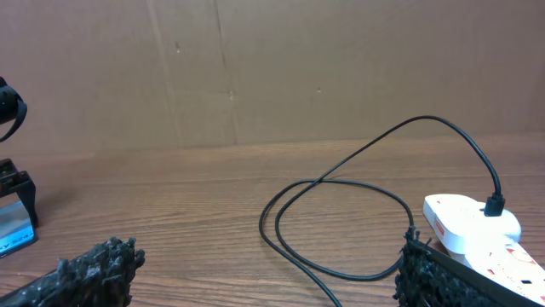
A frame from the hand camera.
What's the depth of pixel (x=390, y=265) in this frame?
[A] 5.4 inches
[B] 11.9 inches

[B]

I need to know which of pixel (x=517, y=200) and pixel (x=461, y=136) is farther from the camera.
[A] pixel (x=461, y=136)
[B] pixel (x=517, y=200)

[A]

What distance is pixel (x=123, y=212) from the camera at?
[A] 17.8 inches
[B] 3.7 inches
[C] 10.6 inches
[D] 6.3 inches

[A]

How far back from the lens is pixel (x=502, y=65)?
[A] 11.6 inches
[B] 36.1 inches
[C] 20.5 inches

[C]

